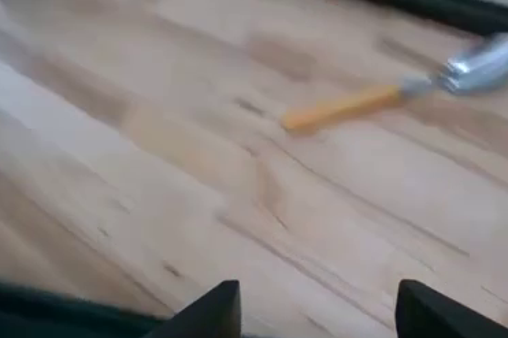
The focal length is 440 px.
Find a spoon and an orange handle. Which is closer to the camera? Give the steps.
Spoon: pixel (478, 70), depth ≈ 33.7 cm
Orange handle: pixel (304, 119), depth ≈ 37.2 cm
Comparison: 33.7 < 37.2
Closer to the camera: spoon
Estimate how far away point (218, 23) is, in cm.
45.1
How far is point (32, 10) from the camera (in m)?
0.547
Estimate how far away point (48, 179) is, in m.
0.422
